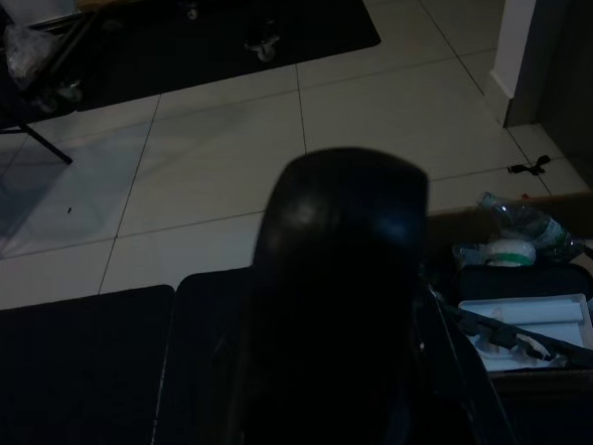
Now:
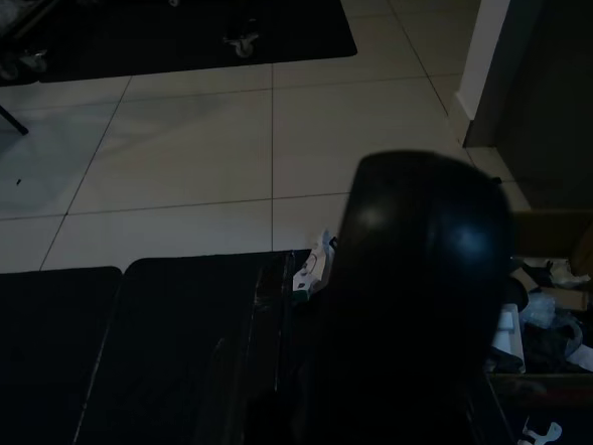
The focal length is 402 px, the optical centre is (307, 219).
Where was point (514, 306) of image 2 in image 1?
[582, 296]
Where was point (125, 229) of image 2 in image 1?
[172, 246]
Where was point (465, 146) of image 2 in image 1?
[506, 126]
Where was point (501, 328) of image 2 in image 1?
[568, 320]
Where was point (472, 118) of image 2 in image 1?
[511, 96]
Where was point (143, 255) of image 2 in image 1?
[192, 271]
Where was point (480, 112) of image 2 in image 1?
[520, 89]
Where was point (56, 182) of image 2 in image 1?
[103, 207]
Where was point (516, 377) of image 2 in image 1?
[592, 371]
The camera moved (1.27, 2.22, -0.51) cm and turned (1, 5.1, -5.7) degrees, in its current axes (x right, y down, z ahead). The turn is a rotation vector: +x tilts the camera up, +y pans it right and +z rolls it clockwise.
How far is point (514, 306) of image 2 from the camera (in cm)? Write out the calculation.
Match in image 1: (582, 296)
Lens distortion: small
Without the rotation = (582, 296) rotated by (-1, -5.1, 5.7) degrees = (525, 323)
Shift in y = 323 - 306 = 17 px
Pixels from centre = 323 - 219 = 104 px
Depth = (focal length × move down - pixels from centre × move ahead) / shift = (402 × 2.22 - 104 × (-0.51)) / 17 = (892.44 - (-53.04)) / 17 = 945.48 / 17 = 55.6 cm
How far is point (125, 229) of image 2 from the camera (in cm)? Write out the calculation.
Match in image 1: (172, 246)
Lens distortion: small
Without the rotation = (172, 246) rotated by (-1, -5.1, 5.7) degrees = (128, 238)
Shift in y = 238 - 229 = 9 px, too small to triangulate
Estimated depth ≈ 89.5 cm
